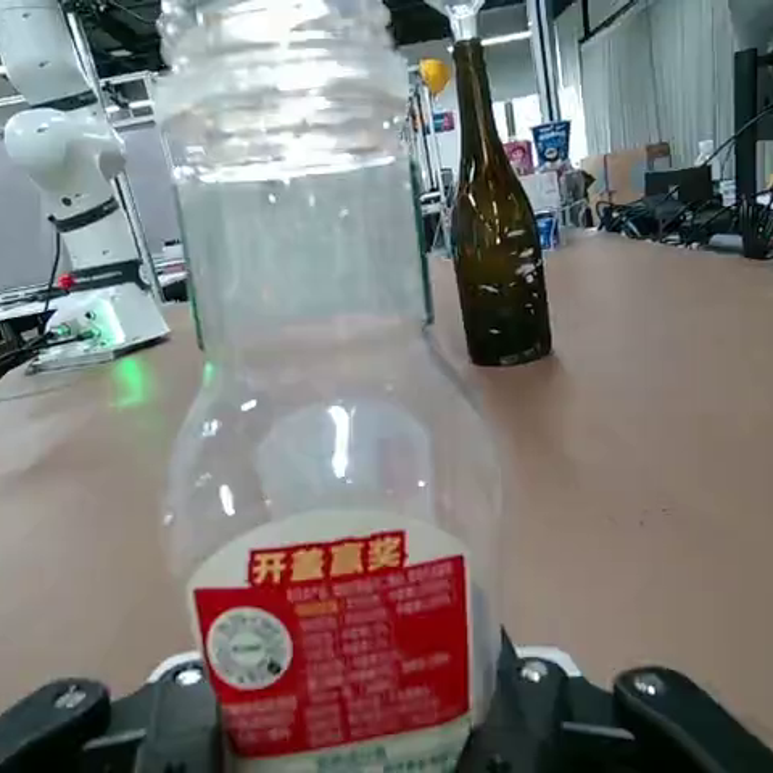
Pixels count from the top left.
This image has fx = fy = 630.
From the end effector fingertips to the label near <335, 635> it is 7 cm.
